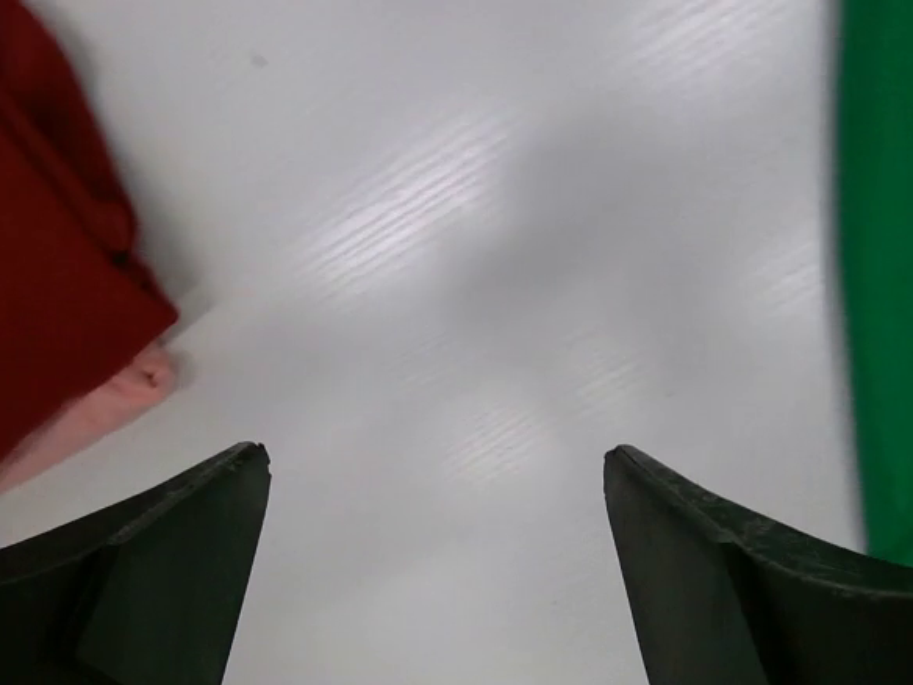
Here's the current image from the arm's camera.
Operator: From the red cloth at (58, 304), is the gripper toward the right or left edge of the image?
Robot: right
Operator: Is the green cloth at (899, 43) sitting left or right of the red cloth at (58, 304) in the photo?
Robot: right
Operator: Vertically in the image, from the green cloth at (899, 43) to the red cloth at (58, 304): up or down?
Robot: down
